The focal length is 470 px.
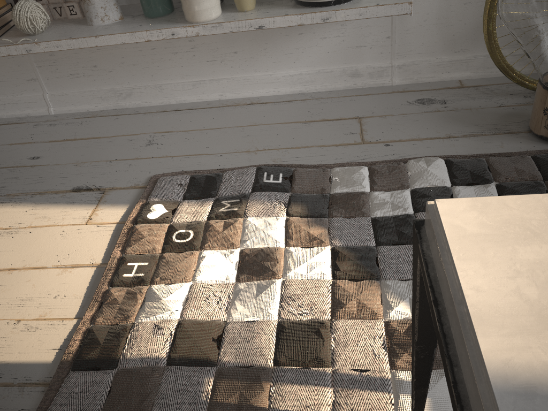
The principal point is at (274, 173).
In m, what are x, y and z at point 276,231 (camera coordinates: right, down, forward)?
(0.01, 0.15, 1.18)

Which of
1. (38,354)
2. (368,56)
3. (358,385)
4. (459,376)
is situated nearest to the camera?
(459,376)

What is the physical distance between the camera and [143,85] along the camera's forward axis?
1862mm

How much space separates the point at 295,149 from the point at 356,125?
0.23m

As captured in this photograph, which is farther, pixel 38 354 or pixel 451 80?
pixel 451 80

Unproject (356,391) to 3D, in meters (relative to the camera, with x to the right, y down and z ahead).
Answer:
(0.14, 0.38, 0.82)

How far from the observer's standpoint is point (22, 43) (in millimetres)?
1476

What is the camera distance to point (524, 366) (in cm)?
33

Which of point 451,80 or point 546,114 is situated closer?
point 546,114

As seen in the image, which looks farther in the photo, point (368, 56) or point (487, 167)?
point (368, 56)

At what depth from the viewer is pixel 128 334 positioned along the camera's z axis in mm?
992

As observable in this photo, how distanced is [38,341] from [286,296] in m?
0.55

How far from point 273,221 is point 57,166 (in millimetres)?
850

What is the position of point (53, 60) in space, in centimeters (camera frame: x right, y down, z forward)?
(-85, -44, 183)

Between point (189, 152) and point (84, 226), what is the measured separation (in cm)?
42

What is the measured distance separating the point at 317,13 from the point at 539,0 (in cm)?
55

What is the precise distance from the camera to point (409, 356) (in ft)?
2.85

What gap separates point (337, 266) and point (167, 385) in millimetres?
428

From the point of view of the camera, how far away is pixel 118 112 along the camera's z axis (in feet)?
6.18

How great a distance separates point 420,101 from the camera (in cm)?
164

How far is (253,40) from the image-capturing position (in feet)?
5.64

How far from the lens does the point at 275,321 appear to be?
3.21 ft

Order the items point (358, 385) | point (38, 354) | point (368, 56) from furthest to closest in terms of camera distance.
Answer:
1. point (368, 56)
2. point (38, 354)
3. point (358, 385)
